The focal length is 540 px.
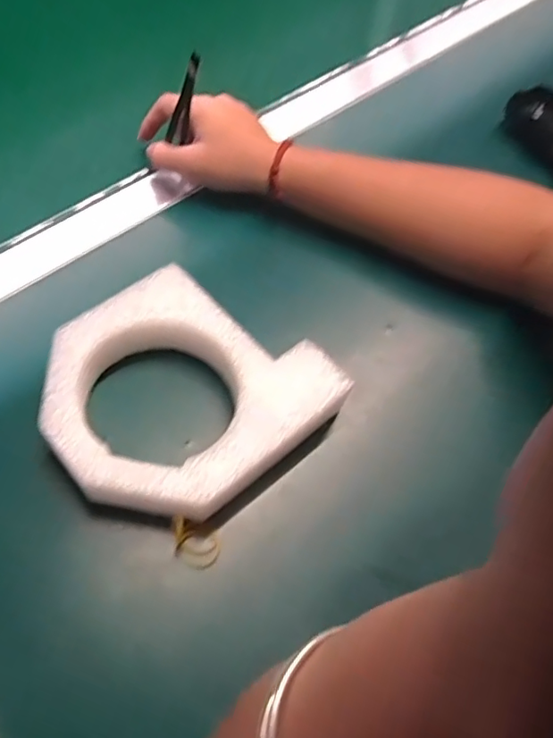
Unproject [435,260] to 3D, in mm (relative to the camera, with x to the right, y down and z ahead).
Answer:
(116, -81, 439)

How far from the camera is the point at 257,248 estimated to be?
1.507 feet

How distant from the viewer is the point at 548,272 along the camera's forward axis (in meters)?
0.411

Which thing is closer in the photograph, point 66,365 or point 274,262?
point 66,365

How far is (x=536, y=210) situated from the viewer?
405 mm

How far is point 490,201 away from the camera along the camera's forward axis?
41.1 cm

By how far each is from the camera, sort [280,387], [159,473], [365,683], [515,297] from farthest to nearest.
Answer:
[515,297] > [280,387] > [159,473] > [365,683]

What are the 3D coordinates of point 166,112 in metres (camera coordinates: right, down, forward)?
(-0.095, -0.214, 0.450)

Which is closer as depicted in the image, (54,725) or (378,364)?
(54,725)

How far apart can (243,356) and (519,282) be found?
21.6 cm

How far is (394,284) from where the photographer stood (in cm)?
45.1

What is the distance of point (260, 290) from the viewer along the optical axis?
46.6cm

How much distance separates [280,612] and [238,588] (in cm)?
4.0

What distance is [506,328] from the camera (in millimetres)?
430

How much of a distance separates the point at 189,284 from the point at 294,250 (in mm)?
132

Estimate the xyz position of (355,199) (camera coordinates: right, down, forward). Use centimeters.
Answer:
(5.6, -12.9, 43.6)

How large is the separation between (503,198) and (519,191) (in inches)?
0.43

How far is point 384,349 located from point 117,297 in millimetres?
222

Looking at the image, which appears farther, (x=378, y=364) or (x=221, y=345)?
(x=378, y=364)

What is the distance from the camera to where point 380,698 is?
12.1 centimetres

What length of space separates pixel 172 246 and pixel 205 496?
9.80 inches

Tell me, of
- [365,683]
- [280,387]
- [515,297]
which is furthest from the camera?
[515,297]

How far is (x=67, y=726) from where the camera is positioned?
310mm
